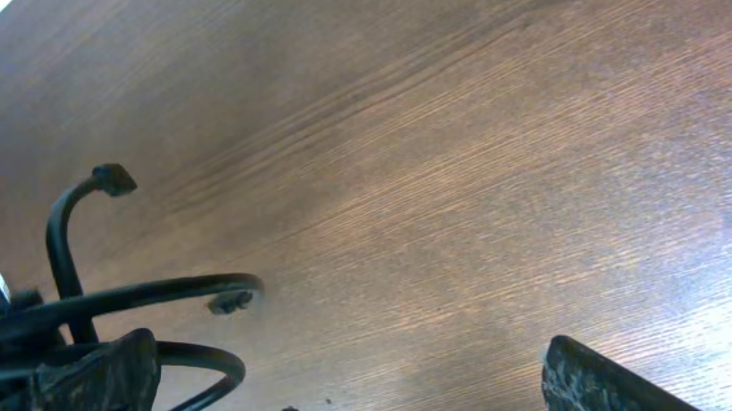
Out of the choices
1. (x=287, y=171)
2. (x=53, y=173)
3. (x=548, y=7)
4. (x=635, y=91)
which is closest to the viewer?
(x=635, y=91)

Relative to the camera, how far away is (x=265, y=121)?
39.8cm

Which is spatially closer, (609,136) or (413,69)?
(609,136)

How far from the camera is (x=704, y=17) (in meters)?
0.276

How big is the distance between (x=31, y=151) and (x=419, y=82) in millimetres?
520

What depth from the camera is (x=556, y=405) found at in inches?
3.59

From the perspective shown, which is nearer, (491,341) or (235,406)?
(491,341)

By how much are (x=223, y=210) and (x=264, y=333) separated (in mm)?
124

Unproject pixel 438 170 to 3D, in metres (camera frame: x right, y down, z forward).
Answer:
(0.057, -0.028, 0.334)

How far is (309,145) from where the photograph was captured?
14.89 inches

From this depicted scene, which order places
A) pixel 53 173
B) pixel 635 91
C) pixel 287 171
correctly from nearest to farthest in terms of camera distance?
pixel 635 91 → pixel 287 171 → pixel 53 173

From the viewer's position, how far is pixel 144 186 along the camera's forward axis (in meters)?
0.452

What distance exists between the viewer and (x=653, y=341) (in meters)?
0.276

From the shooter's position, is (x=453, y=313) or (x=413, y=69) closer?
(x=453, y=313)

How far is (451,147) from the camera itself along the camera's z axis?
33.1 cm

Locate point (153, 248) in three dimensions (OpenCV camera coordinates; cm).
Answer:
(-22.6, 4.6, 44.1)

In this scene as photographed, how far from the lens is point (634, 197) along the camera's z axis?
0.284 meters

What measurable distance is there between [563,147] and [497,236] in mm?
79

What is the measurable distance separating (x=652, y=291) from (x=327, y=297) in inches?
9.30

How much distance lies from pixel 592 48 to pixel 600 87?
0.029 m

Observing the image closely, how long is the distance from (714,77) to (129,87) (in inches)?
21.17

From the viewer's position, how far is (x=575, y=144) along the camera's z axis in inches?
11.77

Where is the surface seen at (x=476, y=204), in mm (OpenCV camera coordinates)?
(84, -1, 321)
